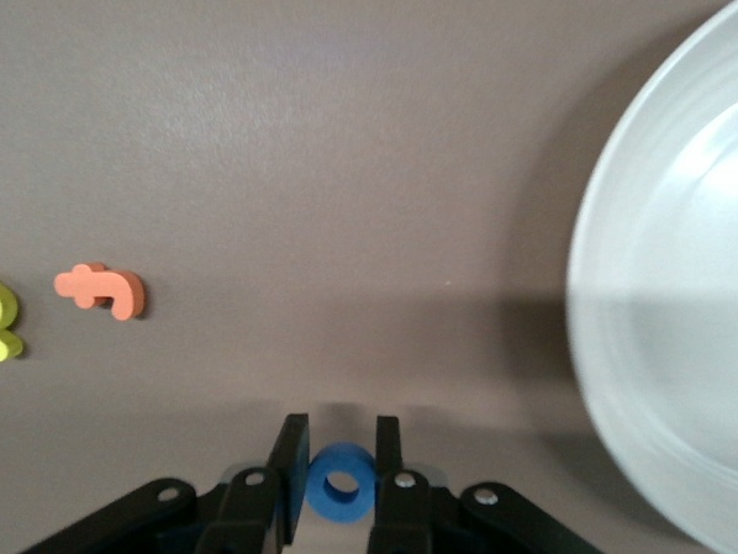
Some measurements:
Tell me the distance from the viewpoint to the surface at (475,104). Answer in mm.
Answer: 166 millimetres.
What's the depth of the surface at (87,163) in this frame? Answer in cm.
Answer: 18.0 centimetres.
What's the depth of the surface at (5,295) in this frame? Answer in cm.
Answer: 18.4 centimetres.
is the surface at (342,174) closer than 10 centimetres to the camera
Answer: No.
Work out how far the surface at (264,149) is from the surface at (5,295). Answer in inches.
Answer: 4.6 inches.
